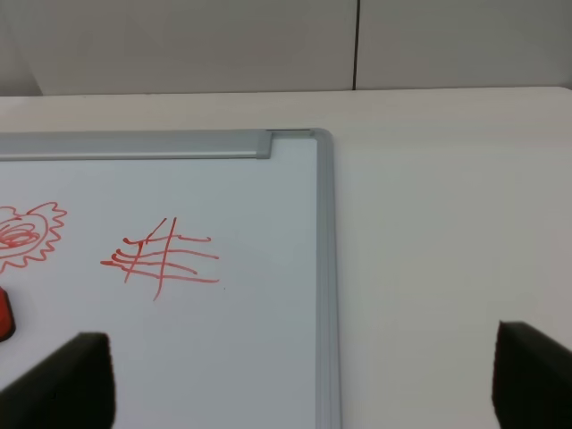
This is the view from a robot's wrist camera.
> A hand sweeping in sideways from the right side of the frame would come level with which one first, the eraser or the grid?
the grid
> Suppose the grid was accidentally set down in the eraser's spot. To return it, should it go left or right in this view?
right
